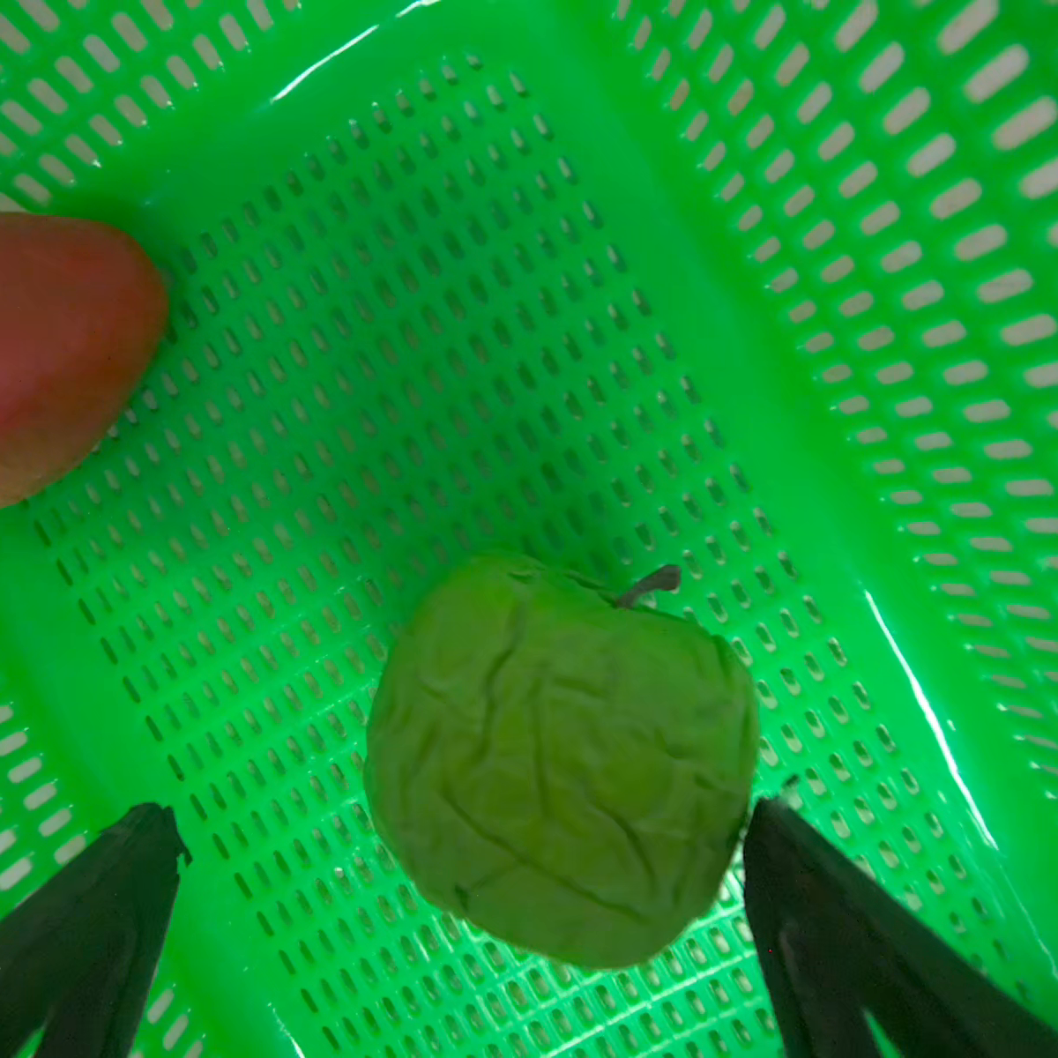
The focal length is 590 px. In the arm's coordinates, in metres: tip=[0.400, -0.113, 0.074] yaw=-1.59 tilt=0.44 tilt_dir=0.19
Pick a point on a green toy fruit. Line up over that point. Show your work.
Green toy fruit: at (562, 733)
Where the gripper would land: (446, 844)
Offset right in the image ≈ 0.018 m
Offset up in the image ≈ 0.020 m
Image right, in the arm's axes = (cos(yaw), sin(yaw)) = (cos(-1.59), sin(-1.59)) = (-0.019, -1.000)
Image up, in the arm's axes = (-sin(yaw), cos(yaw)) = (1.000, -0.019)
Move = offset right * image right + offset up * image up = 0.018 * (-0.019, -1.000) + 0.020 * (1.000, -0.019) = (0.020, -0.018) m
Target = tip + move = (0.400, -0.113) + (0.020, -0.018) = (0.420, -0.131) m
Distance to move = sqrt(0.020^2 + (-0.018)^2) = 0.027 m
Already lined up (within 0.02 m)? 0.027 >= 0.02, so no
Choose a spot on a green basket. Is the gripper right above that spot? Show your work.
Green basket: at (809, 299)
Where the gripper would land: (446, 844)
Offset right in the image ≈ 0.073 m
Offset up in the image ≈ 0.089 m
Image right, in the arm's axes = (cos(yaw), sin(yaw)) = (cos(-1.59), sin(-1.59)) = (-0.019, -1.000)
Image up, in the arm's axes = (-sin(yaw), cos(yaw)) = (1.000, -0.019)
Move = offset right * image right + offset up * image up = 0.073 * (-0.019, -1.000) + 0.089 * (1.000, -0.019) = (0.088, -0.075) m
Target = tip + move = (0.400, -0.113) + (0.088, -0.075) = (0.488, -0.188) m
Distance to move = sqrt(0.088^2 + (-0.075)^2) = 0.116 m
Lined up (within 0.02 m)? 0.116 >= 0.02, so no
